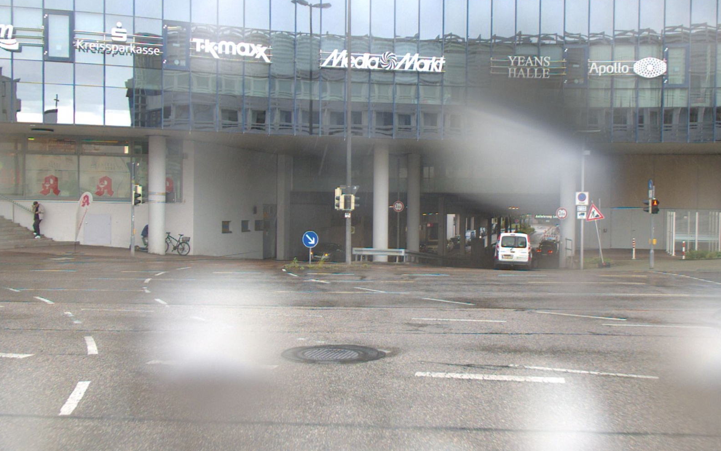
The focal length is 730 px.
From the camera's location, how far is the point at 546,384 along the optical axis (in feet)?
22.9

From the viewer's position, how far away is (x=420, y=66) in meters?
35.6

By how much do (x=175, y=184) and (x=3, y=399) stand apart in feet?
107

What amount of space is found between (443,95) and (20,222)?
21363mm

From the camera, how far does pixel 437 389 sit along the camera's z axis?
689 cm

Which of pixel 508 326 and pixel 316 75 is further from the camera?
pixel 316 75

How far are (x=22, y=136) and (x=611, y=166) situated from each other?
32.2 m

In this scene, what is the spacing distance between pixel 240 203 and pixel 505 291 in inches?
1165

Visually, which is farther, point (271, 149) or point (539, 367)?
point (271, 149)

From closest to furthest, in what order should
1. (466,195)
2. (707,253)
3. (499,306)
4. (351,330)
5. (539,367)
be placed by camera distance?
(539,367) → (351,330) → (499,306) → (707,253) → (466,195)

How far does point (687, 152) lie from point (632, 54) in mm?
9405

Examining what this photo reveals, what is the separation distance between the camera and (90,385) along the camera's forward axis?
22.9 ft

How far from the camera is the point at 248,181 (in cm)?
4444

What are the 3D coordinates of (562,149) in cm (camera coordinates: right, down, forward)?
(1087, -392, 3924)

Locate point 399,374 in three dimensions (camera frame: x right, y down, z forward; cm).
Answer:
(40, 144, 746)

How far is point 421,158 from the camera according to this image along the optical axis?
153ft

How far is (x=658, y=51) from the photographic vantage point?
3543cm

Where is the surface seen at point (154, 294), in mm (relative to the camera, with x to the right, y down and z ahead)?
(-4278, 1381, 15458)

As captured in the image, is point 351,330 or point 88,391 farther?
point 351,330

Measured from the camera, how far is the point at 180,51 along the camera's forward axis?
33.0 metres

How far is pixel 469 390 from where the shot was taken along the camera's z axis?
6760 mm

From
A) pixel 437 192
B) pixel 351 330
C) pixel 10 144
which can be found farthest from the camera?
pixel 437 192

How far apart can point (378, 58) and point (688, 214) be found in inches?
714
